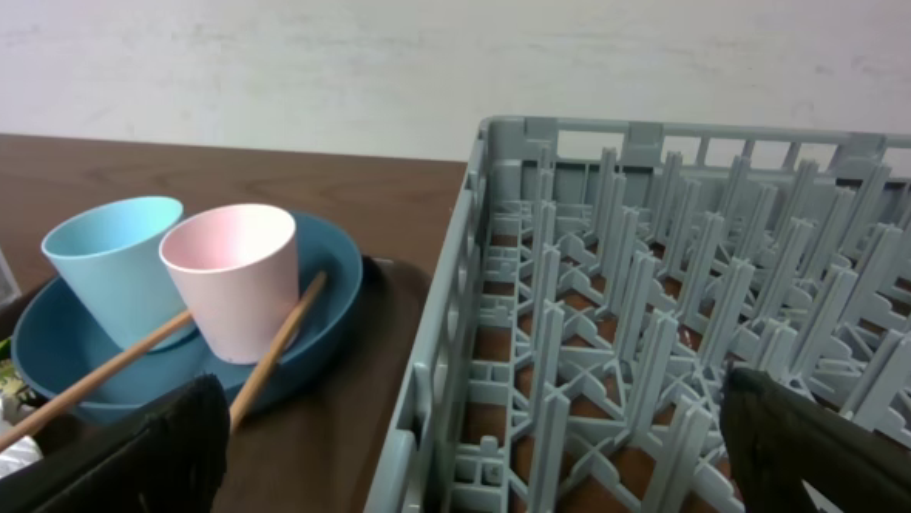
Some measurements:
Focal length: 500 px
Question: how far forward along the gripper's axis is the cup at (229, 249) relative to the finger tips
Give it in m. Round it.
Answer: 0.22 meters

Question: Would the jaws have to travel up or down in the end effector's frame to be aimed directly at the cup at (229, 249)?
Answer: down

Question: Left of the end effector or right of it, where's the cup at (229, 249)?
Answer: left

